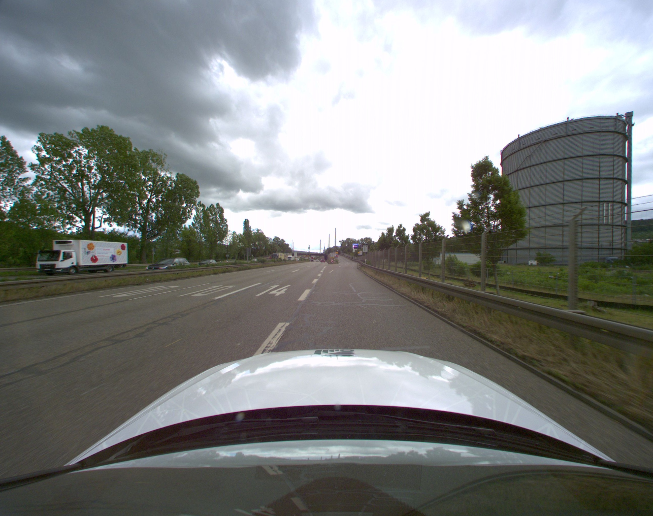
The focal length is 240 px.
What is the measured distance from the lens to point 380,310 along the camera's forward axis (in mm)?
6903

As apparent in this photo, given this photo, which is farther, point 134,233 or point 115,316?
point 134,233

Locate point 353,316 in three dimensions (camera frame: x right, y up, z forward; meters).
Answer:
(0.56, -1.48, 6.09)

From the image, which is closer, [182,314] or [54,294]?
[182,314]

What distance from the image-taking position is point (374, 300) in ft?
27.3

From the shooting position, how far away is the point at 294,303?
7865mm

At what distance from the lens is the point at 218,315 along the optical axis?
21.2ft

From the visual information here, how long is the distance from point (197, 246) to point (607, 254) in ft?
250

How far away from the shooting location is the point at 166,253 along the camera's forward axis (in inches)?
2222

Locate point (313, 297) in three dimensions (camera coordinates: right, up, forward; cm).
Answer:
(-65, -149, 898)

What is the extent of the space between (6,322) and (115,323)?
2822 millimetres

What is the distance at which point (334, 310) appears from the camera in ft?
22.8

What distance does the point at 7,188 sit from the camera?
27.4 metres

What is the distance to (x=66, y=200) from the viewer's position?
35309 mm

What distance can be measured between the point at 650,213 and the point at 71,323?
10.8 meters

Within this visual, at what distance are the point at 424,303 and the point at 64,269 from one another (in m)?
34.7

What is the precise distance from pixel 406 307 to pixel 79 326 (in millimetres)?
8075

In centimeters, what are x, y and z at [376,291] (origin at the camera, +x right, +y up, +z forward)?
(197, -151, 1062)

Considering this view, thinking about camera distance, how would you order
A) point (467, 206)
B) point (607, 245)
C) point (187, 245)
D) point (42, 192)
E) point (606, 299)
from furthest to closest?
1. point (187, 245)
2. point (42, 192)
3. point (606, 299)
4. point (467, 206)
5. point (607, 245)

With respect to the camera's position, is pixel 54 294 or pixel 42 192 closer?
pixel 54 294

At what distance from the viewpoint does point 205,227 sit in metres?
72.6

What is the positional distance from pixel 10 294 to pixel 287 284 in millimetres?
10436

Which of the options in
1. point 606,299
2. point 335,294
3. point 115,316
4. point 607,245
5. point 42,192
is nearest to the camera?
point 607,245
